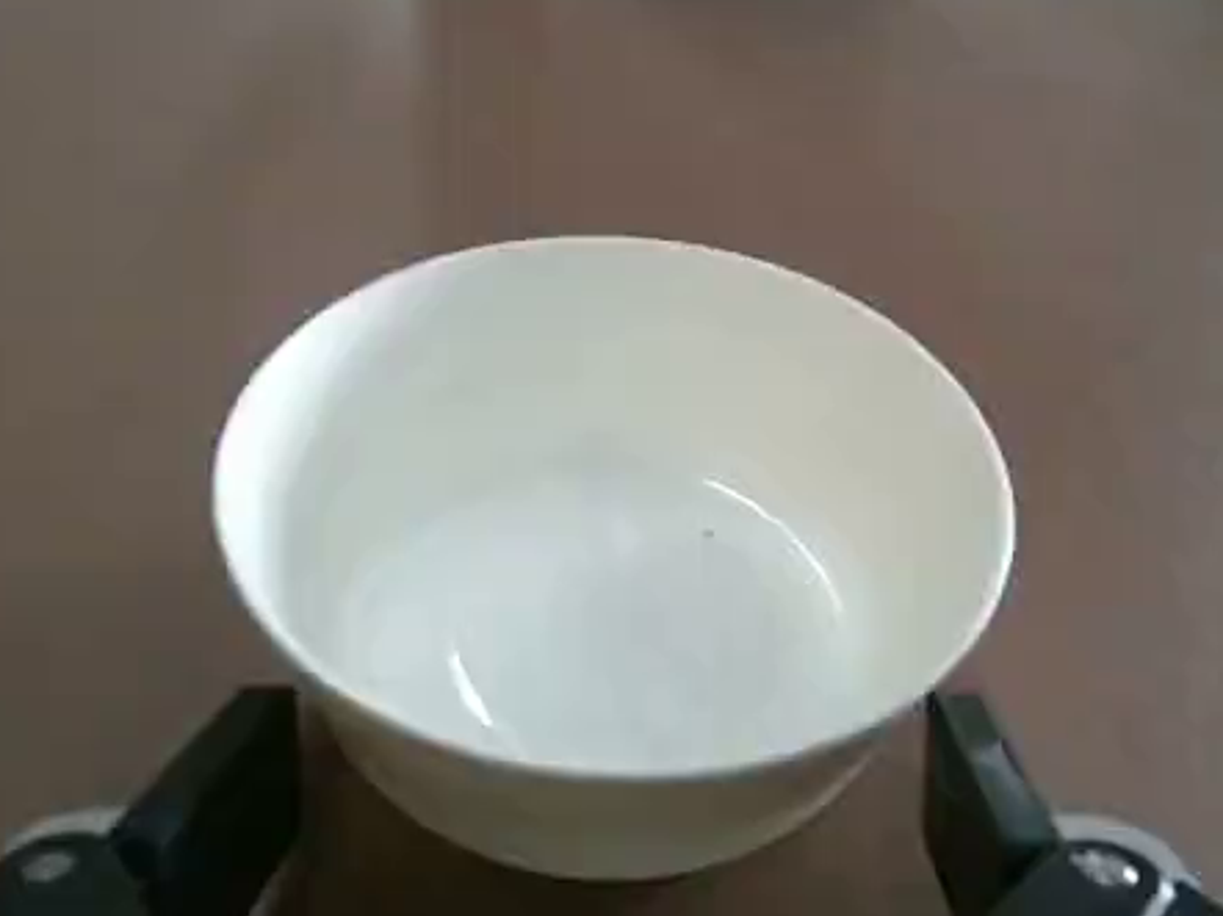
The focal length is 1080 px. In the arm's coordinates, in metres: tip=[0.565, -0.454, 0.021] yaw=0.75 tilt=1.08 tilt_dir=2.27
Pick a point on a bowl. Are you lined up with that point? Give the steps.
Bowl: pixel (618, 538)
Going straight down, the gripper lands at: (613, 764)
Offset right in the picture ≈ -0.002 m
Offset up in the picture ≈ 0.042 m
Picture right, in the arm's axes = (cos(yaw), sin(yaw)) = (cos(0.75), sin(0.75)) = (0.732, 0.682)
Picture up, in the arm's axes = (-sin(yaw), cos(yaw)) = (-0.682, 0.732)
Move = offset right × picture right + offset up × picture up = -0.002 × (0.732, 0.682) + 0.042 × (-0.682, 0.732) = (-0.030, 0.029) m
Goal = tip + move = (0.565, -0.454) + (-0.030, 0.029) = (0.535, -0.425) m
Length of the move = √((-0.030)² + 0.029²) = 0.042 m
Lined up (within 0.02 m)? 0.042 ≥ 0.02, so no
